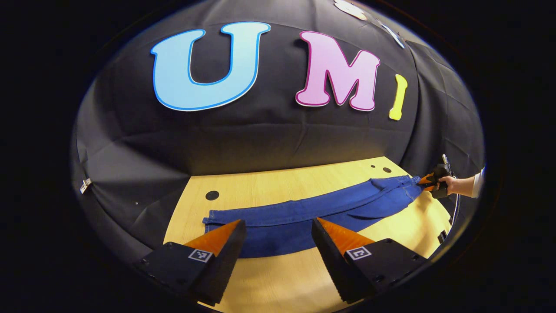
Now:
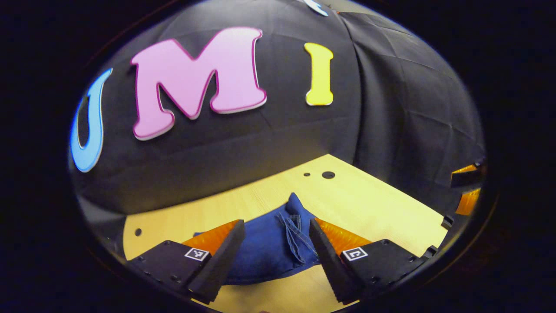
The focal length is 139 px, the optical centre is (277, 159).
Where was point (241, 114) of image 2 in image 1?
[360, 112]
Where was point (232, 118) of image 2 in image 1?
[354, 113]
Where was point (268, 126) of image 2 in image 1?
[368, 124]
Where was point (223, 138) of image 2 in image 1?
[345, 124]
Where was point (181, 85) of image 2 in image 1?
[340, 81]
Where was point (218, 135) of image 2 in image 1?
[344, 121]
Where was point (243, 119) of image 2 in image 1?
[359, 116]
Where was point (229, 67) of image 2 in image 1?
[364, 81]
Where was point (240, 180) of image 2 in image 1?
[334, 157]
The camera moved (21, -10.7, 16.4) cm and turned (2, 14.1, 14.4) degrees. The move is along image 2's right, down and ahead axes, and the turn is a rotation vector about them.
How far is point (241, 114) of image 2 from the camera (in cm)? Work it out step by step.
Match in image 1: (360, 112)
Lens distortion: too large to triangulate
Depth ≈ 29.0 cm
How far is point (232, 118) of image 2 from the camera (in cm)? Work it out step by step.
Match in image 1: (354, 113)
Lens distortion: too large to triangulate
Depth ≈ 28.3 cm
